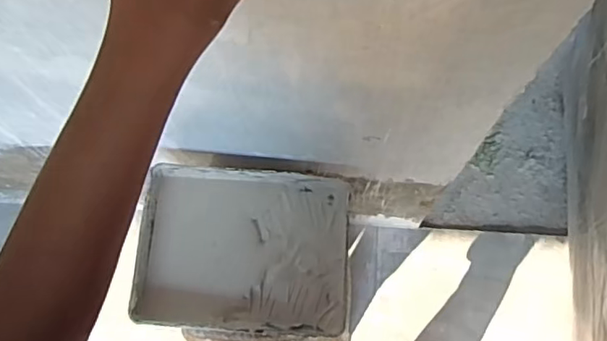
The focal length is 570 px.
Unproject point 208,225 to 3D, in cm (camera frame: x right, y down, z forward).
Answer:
(-16.6, 9.8, 99.8)

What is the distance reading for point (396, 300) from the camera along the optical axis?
138.7 cm

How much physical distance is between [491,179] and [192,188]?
844 millimetres

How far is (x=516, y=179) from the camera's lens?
1.48 metres

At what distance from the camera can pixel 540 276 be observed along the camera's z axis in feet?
4.53

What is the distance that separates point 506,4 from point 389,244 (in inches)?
38.07

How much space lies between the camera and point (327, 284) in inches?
37.39

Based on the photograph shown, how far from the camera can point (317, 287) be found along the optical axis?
0.95 m

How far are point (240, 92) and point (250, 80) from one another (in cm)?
5.4

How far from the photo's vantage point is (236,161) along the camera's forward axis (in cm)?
107.6

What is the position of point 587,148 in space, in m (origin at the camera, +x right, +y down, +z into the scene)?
(0.593, -0.044, 1.183)

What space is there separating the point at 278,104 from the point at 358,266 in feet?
2.42

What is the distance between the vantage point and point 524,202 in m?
1.47

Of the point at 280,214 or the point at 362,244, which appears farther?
the point at 362,244

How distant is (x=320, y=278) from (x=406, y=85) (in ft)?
1.31

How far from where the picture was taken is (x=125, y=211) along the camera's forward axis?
0.986 feet

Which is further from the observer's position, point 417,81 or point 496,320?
point 496,320

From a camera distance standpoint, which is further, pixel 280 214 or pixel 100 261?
pixel 280 214

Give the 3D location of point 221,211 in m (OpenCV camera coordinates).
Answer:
(-0.144, 0.073, 1.004)

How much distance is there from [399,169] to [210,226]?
35.7 centimetres

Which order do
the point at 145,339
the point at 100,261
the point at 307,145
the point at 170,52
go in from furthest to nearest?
the point at 145,339 > the point at 307,145 > the point at 100,261 > the point at 170,52

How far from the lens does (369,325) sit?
1371 mm

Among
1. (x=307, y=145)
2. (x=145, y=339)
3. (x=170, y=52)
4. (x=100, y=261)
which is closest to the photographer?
(x=170, y=52)
